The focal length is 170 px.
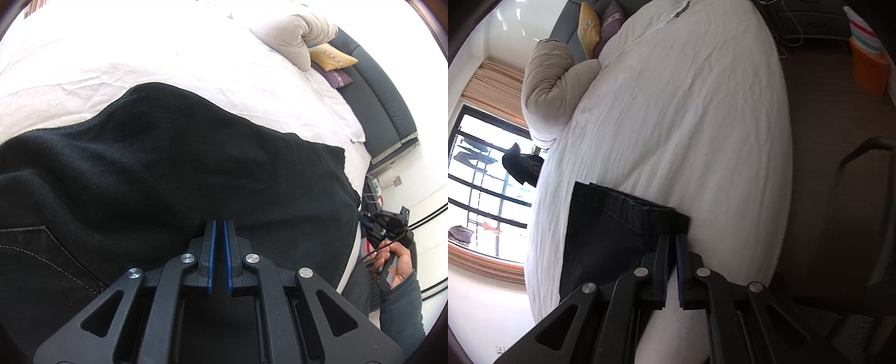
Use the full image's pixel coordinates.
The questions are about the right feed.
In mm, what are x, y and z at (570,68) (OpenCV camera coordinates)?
(-624, -766, 713)

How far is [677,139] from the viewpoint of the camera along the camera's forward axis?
0.554ft

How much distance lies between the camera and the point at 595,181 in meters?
0.267

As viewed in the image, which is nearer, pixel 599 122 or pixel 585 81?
pixel 599 122

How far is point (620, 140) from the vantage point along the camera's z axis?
24.9 cm

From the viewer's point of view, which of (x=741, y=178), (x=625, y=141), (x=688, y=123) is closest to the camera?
(x=741, y=178)

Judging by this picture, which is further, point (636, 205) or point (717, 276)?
point (636, 205)

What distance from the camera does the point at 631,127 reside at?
242mm

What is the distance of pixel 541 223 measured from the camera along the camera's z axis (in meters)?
0.526

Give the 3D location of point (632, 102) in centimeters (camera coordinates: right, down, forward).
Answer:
(-6.9, -16.0, 27.2)

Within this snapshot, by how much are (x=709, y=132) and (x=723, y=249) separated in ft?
0.327

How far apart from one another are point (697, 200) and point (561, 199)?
40.9 cm

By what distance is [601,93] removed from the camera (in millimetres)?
476

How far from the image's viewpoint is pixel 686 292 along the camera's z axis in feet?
0.218

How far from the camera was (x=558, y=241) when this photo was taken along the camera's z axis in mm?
340

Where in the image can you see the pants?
(605, 232)

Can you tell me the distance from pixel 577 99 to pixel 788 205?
0.983 meters

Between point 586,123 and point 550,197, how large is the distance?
28.7 cm
